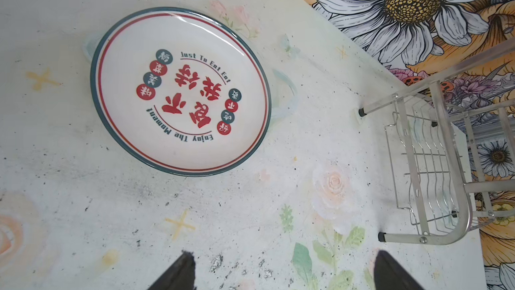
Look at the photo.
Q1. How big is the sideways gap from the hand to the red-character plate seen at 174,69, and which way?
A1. 5.4in to the left

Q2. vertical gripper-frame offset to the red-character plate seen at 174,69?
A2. 1.2in up

